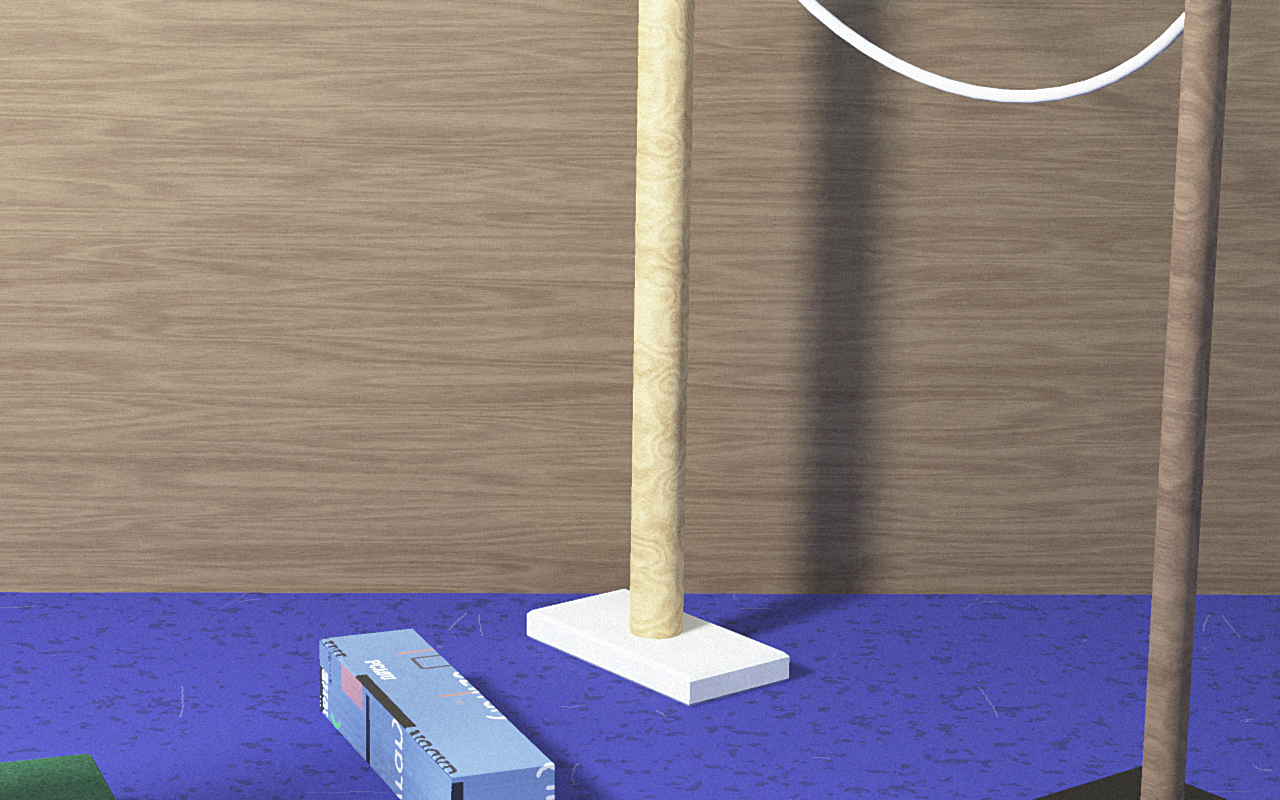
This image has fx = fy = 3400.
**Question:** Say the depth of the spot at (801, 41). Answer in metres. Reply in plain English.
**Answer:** The z-distance from the camera to the spot at (801, 41) is 1.7 m.

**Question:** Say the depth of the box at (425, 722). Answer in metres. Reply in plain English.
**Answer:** From the lens, the box at (425, 722) is about 1.5 m away.

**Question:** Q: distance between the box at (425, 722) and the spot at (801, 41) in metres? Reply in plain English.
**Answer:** Taking depth into account, the box at (425, 722) and the spot at (801, 41) are 0.4 m apart.

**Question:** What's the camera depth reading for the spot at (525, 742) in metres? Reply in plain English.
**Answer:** Looking through the camera, the spot at (525, 742) is about 1.4 m away.

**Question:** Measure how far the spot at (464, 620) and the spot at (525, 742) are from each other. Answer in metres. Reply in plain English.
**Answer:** The distance separating the spot at (464, 620) and the spot at (525, 742) is roughly 0.3 m.

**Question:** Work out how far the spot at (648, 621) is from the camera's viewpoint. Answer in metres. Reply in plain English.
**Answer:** The spot at (648, 621) sits 1.6 m from the camera.

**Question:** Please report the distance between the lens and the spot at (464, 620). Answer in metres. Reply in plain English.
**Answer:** The spot at (464, 620) lies at roughly 1.7 m from the camera.

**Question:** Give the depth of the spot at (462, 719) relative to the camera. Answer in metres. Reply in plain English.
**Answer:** Along the camera's viewing axis, the spot at (462, 719) is 1.5 m out.

